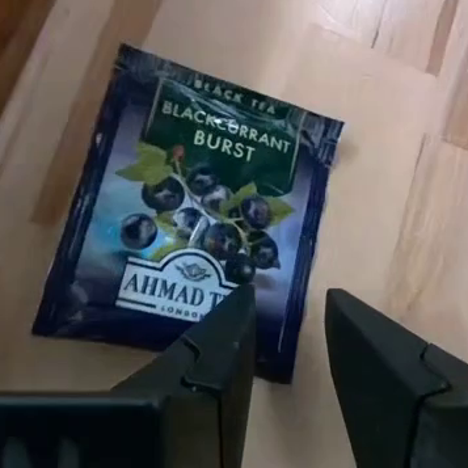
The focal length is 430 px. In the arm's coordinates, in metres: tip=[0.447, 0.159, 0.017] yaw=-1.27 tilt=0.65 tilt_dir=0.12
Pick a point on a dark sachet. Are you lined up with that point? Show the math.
Dark sachet: pixel (194, 219)
Spot straight below the gripper: (295, 311)
Gap right in the image ≈ -0.027 m
Gap up in the image ≈ 0.023 m
Image right, in the arm's axes = (cos(yaw), sin(yaw)) = (cos(-1.27), sin(-1.27)) = (0.296, -0.955)
Image up, in the arm's axes = (-sin(yaw), cos(yaw)) = (0.955, 0.296)
Move = gap right × image right + gap up × image up = -0.027 × (0.296, -0.955) + 0.023 × (0.955, 0.296) = (0.014, 0.033) m
Goal = tip + move = (0.447, 0.159) + (0.014, 0.033) = (0.461, 0.192) m
Distance to move = √(0.014² + 0.033²) = 0.036 m
Lined up (within 0.02 m)? 0.036 ≥ 0.02, so no
